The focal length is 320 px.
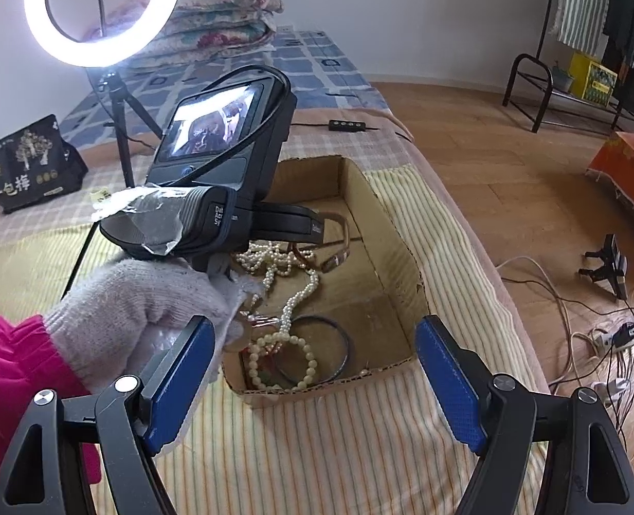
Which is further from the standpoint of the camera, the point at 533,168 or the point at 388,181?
the point at 533,168

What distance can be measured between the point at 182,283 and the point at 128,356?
0.150 ft

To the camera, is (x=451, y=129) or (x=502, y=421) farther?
(x=451, y=129)

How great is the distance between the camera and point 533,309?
671 mm

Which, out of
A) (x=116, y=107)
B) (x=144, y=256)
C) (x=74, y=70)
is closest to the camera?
(x=144, y=256)

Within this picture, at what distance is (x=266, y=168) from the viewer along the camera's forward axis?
0.16 m

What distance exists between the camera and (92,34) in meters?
0.27

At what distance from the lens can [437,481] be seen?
0.675 ft

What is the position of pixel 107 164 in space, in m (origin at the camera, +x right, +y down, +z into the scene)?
(-0.405, -0.172, 0.493)

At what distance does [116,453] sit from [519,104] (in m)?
2.17

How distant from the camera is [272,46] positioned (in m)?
1.02

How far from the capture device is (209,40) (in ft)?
2.93

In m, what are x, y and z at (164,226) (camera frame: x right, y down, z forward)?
(-0.065, -0.012, 0.124)

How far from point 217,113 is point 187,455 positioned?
0.27 metres

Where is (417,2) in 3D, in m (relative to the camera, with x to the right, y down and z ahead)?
(0.537, -1.321, 1.192)

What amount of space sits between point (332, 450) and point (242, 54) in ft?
3.93

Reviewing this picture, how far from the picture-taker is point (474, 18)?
1246 mm

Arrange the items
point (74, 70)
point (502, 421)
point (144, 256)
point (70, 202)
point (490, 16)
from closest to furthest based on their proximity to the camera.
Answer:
point (502, 421), point (144, 256), point (70, 202), point (74, 70), point (490, 16)

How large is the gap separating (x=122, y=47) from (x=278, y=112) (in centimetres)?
35.1

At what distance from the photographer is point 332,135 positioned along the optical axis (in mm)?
529

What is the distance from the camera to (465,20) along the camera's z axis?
1.26 metres

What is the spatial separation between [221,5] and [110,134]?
2.005 ft

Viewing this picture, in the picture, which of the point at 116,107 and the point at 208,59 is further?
the point at 208,59
